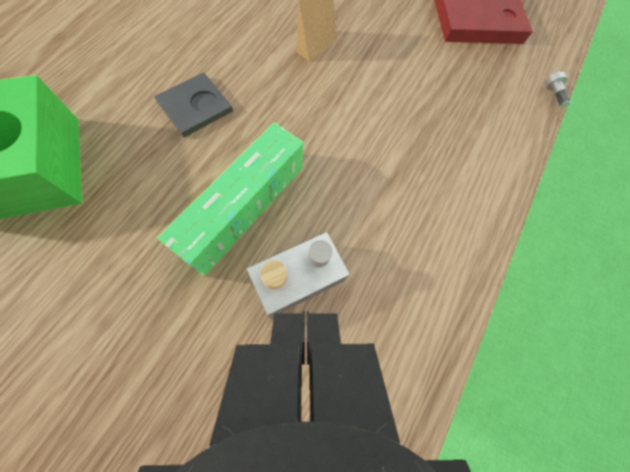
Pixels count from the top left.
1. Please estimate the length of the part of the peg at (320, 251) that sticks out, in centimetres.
~1.9 centimetres
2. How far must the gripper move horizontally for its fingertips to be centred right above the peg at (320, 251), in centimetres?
~6.9 centimetres
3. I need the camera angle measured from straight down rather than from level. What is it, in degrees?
~20°
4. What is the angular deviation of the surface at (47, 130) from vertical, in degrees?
~0°
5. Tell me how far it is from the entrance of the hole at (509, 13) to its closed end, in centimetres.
~0.3 centimetres
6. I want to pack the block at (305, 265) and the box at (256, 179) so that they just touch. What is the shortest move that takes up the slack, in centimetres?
~3.5 centimetres
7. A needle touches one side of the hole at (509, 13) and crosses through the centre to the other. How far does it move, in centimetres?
~2.0 centimetres
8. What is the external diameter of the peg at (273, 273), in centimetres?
~2.3 centimetres
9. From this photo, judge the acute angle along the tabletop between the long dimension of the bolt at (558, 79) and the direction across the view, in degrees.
~87°
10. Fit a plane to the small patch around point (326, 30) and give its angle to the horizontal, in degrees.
~73°
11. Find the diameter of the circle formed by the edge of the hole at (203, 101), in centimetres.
~3.1 centimetres
